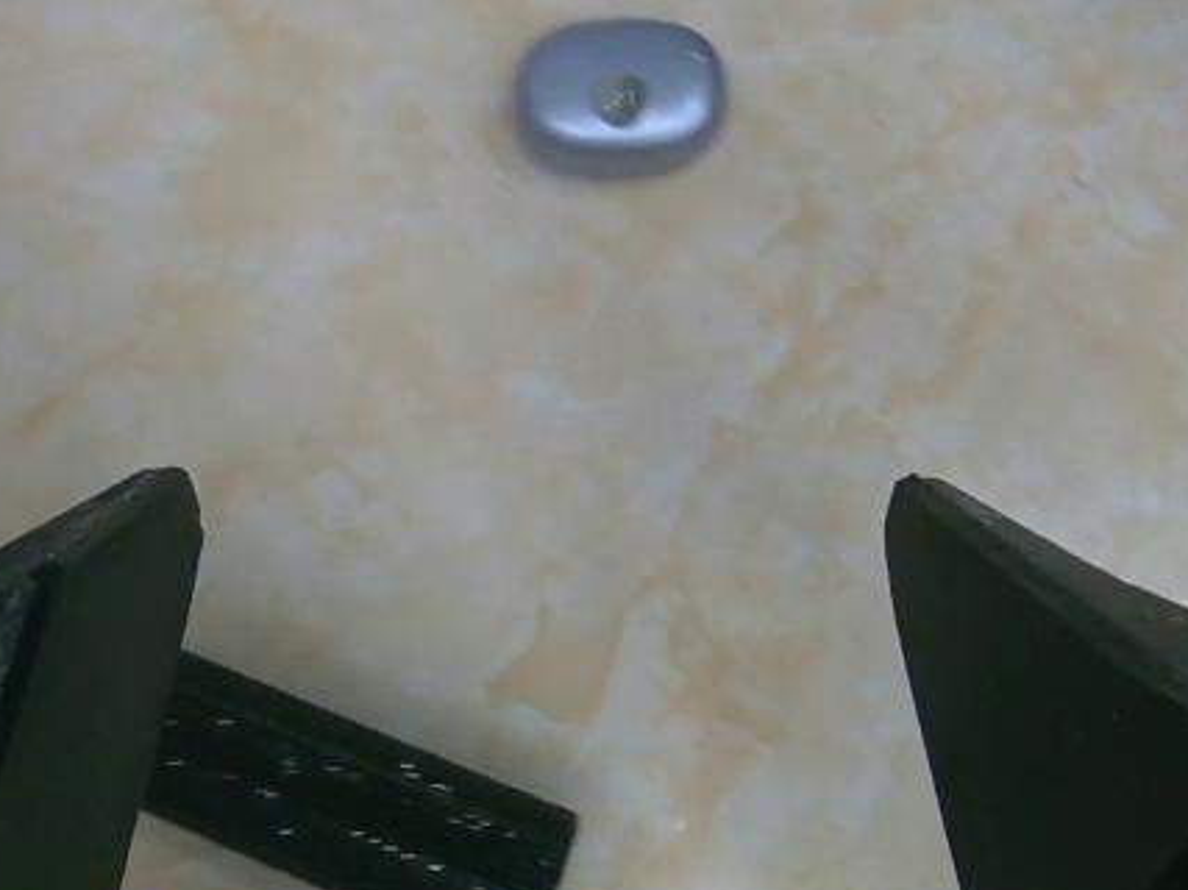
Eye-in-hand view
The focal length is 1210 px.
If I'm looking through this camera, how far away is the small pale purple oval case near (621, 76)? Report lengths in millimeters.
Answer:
352
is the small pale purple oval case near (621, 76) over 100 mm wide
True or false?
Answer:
False.
